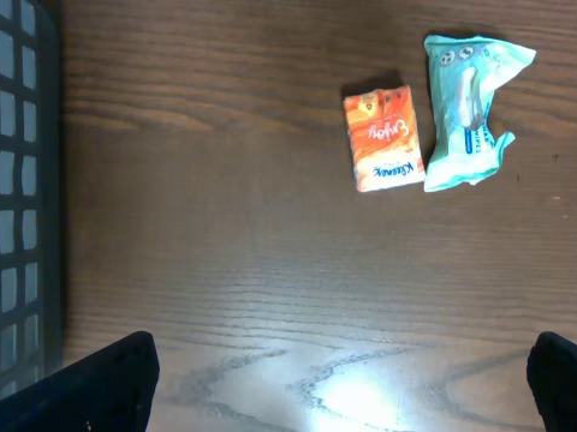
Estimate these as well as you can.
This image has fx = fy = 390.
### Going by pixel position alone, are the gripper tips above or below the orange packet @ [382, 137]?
below

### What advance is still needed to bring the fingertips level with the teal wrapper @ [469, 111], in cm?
22.1

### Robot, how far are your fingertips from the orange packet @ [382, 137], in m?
0.219

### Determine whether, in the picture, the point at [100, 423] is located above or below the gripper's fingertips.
below

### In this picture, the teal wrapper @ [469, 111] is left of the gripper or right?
right

